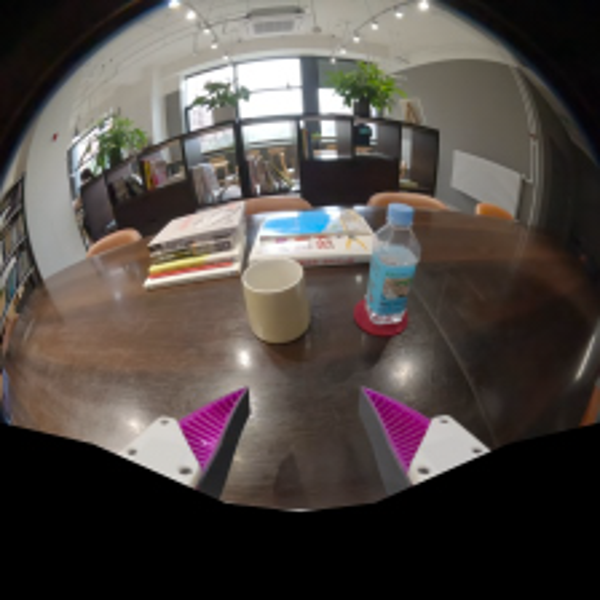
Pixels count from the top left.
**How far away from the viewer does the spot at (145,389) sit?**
263 mm

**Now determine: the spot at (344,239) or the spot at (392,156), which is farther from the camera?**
The spot at (392,156)

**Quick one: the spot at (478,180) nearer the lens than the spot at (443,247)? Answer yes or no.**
No

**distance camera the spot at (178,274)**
463 mm

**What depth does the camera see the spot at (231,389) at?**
270 mm

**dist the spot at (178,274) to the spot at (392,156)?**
1769 mm

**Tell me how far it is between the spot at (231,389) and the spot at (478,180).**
3841 mm

